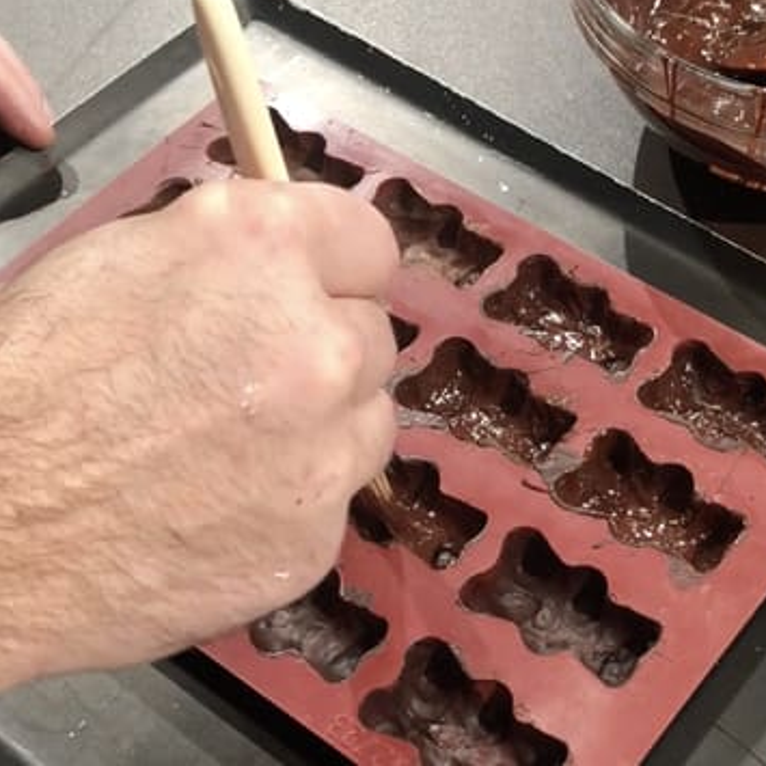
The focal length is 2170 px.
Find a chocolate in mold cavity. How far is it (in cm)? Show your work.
Location: (562, 607)
Opposite edges: (493, 568), (641, 654)
Span in pixels = √((641 - 493)² + (654 - 568)²) = 171 px
Physical span ≈ 4.1 cm
Distance from the camera = focal length · physical span / span in pixels = 2170 · 4.1 / 171 = 52.0 cm
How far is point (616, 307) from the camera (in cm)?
55.0
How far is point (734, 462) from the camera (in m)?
0.519
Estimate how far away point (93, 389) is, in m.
0.433
